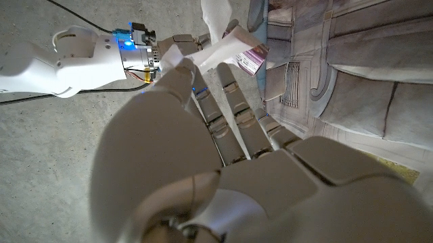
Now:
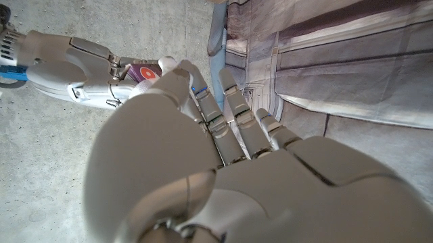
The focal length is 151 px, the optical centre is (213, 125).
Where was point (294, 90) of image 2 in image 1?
[352, 58]
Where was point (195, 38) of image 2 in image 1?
[235, 15]
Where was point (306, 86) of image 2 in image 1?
[367, 51]
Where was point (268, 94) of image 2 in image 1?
[318, 66]
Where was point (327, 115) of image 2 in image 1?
[395, 83]
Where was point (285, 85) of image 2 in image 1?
[340, 53]
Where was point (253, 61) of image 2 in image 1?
[300, 31]
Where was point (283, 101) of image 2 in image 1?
[337, 72]
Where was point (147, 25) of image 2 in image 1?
[191, 13]
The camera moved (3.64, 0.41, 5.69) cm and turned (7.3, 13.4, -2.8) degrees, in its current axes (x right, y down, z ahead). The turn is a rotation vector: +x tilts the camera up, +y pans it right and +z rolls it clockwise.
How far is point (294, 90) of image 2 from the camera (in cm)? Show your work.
In image 1: (352, 58)
Lens distortion: small, but non-square pixels can throw off triangulation
Depth by eye: about 49.3 cm
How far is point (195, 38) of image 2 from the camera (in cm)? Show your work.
In image 1: (235, 15)
Lens distortion: small, but non-square pixels can throw off triangulation
Depth by eye: about 74.9 cm
